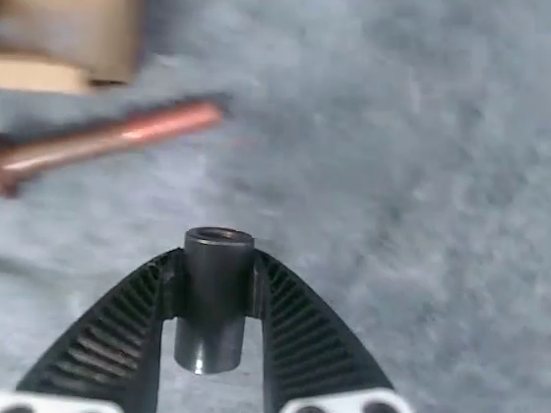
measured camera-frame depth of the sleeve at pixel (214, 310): 11.6 cm.
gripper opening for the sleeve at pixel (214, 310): 1.8 cm.
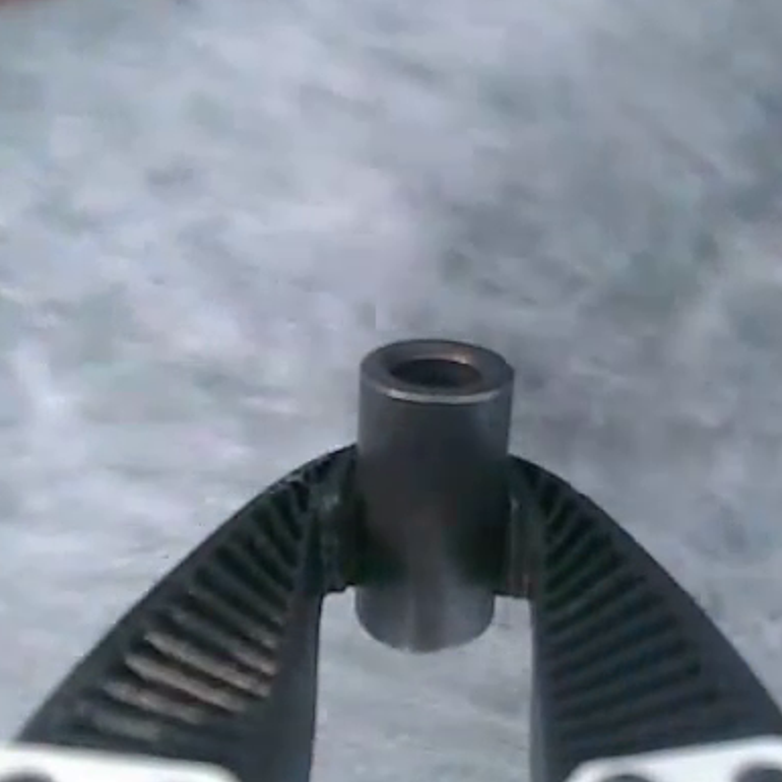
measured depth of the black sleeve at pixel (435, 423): 10.6 cm.
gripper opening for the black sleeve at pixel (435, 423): 1.9 cm.
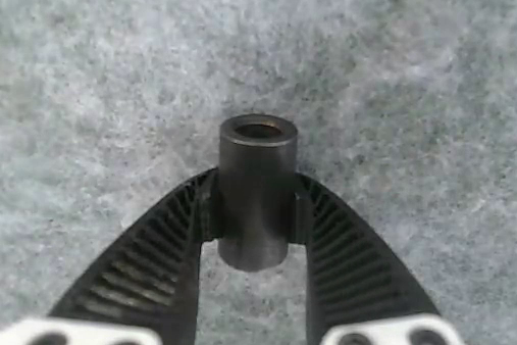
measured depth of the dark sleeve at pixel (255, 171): 10.7 cm.
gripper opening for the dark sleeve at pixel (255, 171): 1.8 cm.
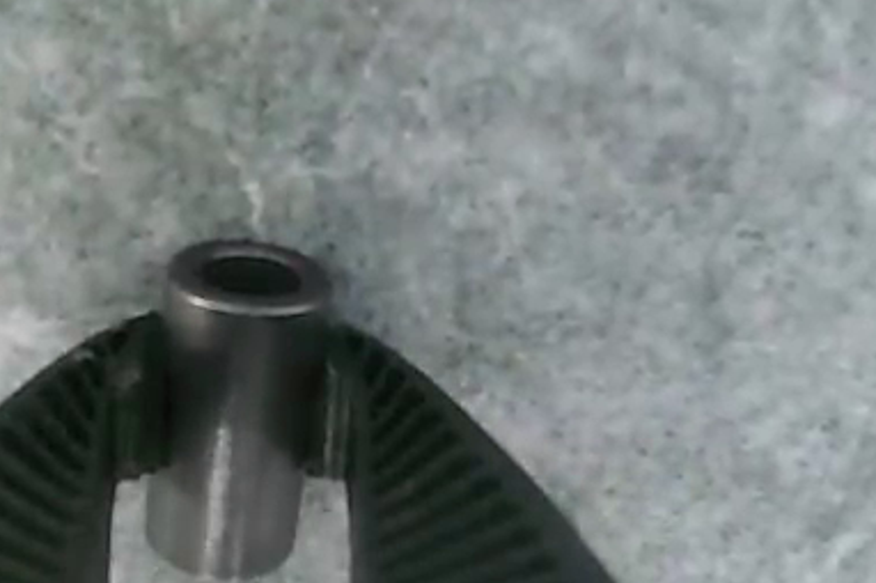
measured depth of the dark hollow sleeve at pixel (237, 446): 11.2 cm.
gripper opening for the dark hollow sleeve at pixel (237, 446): 1.8 cm.
